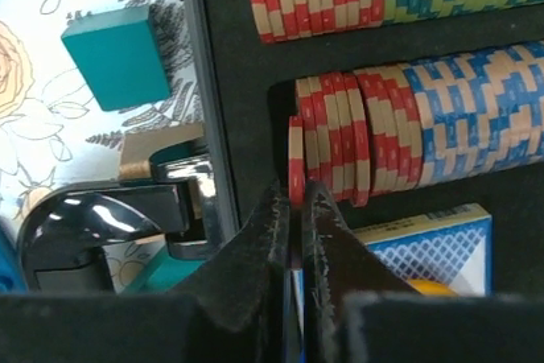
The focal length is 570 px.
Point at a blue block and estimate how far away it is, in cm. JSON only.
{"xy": [110, 41], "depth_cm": 16.8}
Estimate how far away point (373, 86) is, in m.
0.16
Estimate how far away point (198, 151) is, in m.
0.17
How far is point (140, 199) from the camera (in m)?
0.18
